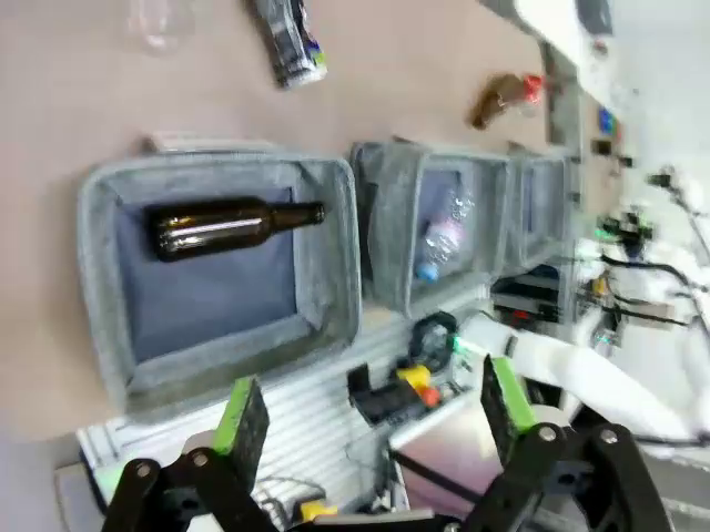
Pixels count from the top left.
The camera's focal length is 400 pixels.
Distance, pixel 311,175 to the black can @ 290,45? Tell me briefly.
The actual distance between pixel 311,175 and the black can @ 290,45 is close to 15.2 centimeters.

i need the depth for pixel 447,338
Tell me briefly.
In camera coordinates, pixel 447,338 has a depth of 99.0 centimeters.

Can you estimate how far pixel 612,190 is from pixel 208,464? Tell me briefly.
The distance separating pixel 208,464 and pixel 612,190 is roughly 257.8 centimeters.

